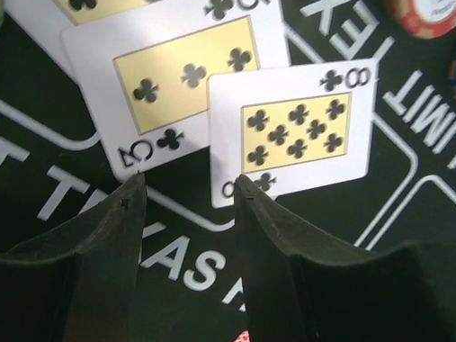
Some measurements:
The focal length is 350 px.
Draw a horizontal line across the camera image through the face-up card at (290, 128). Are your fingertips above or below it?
below
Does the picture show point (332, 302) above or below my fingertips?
below
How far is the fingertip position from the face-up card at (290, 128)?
about 57mm
